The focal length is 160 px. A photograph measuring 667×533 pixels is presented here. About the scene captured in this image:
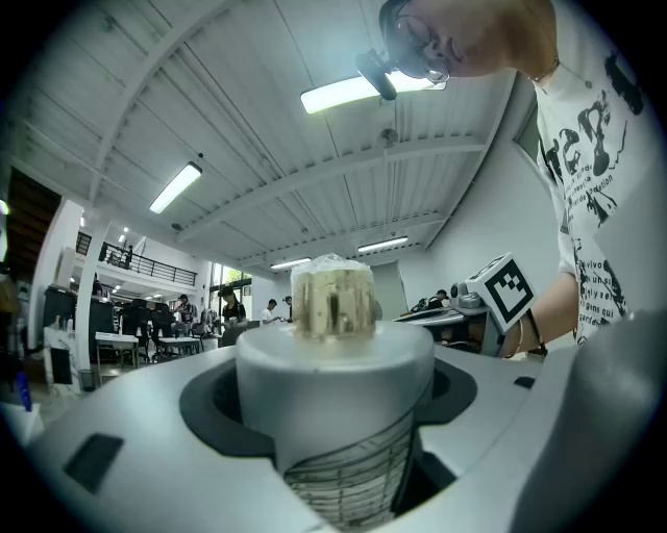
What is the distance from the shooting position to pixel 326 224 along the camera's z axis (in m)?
3.459

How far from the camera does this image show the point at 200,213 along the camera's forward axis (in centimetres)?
246.5

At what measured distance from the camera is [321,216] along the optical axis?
10.361 feet

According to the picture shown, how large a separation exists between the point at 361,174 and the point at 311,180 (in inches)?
31.74

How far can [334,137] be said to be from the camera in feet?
5.400

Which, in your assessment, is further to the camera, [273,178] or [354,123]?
[273,178]

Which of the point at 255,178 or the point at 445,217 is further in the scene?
the point at 445,217

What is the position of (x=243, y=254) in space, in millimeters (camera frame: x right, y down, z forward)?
(-2711, -319, 4364)

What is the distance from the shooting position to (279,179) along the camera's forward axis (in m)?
2.140

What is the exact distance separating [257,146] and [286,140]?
1.195ft

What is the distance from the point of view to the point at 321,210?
3.007 meters

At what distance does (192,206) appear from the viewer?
7.341 ft

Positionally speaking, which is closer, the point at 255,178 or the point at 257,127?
the point at 257,127

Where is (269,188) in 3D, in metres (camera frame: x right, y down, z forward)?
(-0.988, -1.178, 2.196)

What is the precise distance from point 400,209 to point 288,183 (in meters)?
2.390

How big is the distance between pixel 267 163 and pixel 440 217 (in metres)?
3.784

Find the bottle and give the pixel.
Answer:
(335, 364)

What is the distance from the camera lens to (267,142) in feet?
5.132
